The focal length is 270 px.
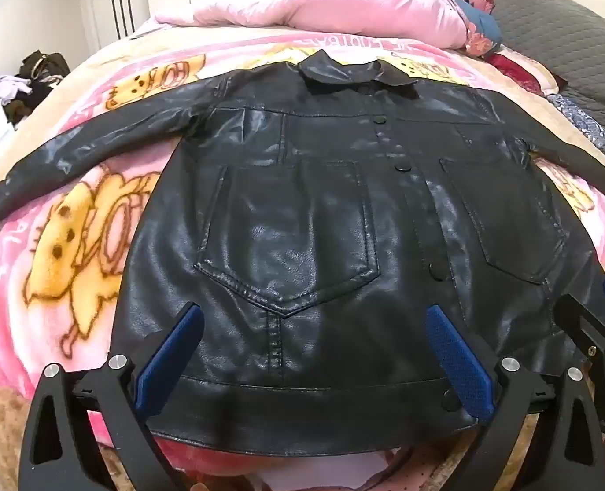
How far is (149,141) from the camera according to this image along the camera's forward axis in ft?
0.88

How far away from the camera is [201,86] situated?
33.9 cm

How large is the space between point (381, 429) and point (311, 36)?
2.645 ft

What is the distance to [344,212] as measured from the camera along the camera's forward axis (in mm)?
214

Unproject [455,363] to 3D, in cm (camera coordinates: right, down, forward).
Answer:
(5.5, 4.4, 8.1)

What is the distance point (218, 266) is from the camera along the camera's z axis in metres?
0.18

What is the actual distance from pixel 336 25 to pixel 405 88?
612 millimetres

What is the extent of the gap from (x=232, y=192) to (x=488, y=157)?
1.033 ft

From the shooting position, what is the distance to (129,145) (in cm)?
25.7

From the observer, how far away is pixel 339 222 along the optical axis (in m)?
0.21

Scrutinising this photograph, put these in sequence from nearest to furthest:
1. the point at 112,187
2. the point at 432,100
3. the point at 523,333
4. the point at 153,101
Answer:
the point at 523,333
the point at 112,187
the point at 153,101
the point at 432,100

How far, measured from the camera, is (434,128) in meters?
0.32

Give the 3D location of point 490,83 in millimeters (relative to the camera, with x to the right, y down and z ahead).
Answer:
(531, -454, 526)

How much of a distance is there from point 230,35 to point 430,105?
2.526 ft

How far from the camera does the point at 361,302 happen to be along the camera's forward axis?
17.4 cm

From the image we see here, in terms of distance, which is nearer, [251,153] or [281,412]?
[281,412]

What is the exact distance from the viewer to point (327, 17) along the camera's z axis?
689 mm

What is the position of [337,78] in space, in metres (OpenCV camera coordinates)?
(0.053, -0.263, 0.367)

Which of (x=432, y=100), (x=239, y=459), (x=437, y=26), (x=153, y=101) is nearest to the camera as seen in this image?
(x=239, y=459)

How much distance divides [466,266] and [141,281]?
0.809 ft

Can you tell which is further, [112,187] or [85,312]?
[112,187]

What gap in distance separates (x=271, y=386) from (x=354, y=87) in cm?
41.4

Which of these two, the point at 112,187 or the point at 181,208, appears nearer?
the point at 181,208
